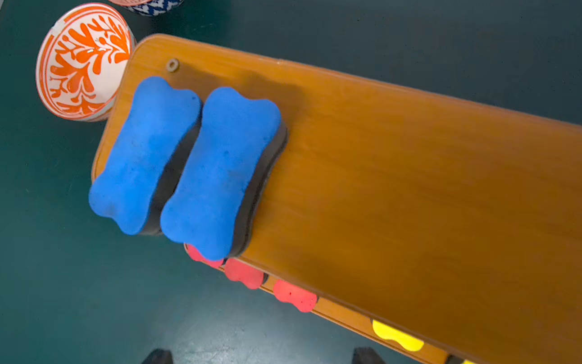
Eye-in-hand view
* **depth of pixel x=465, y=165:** 5.6 inches
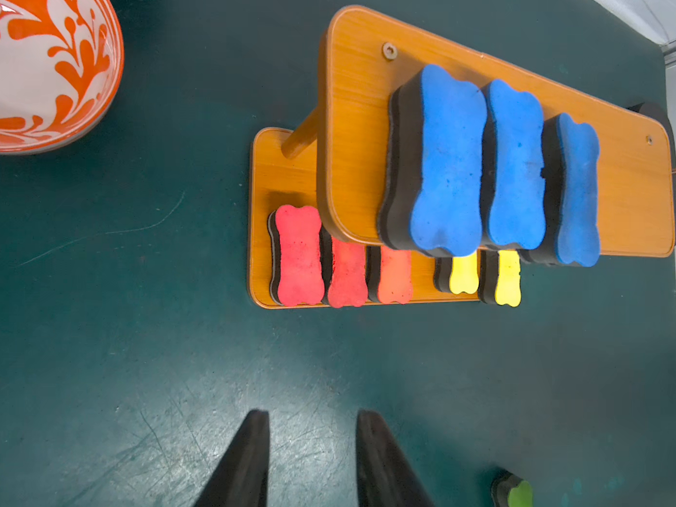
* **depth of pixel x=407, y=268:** 11.2 inches
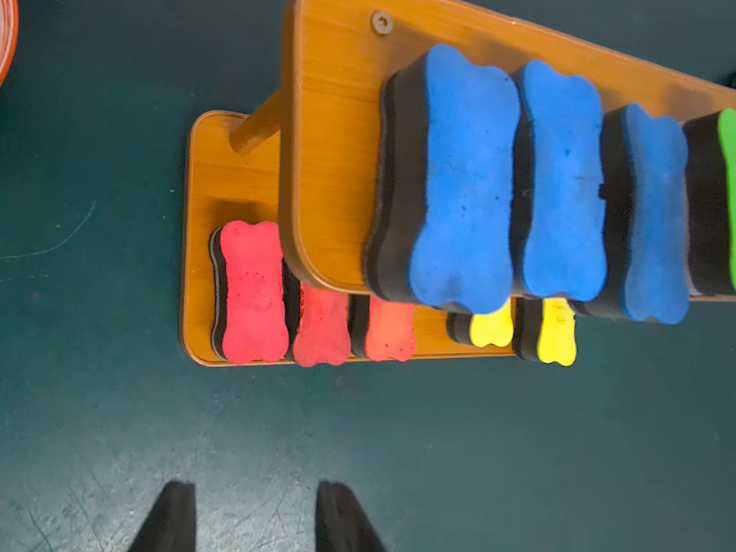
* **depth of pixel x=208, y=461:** 9.9 inches
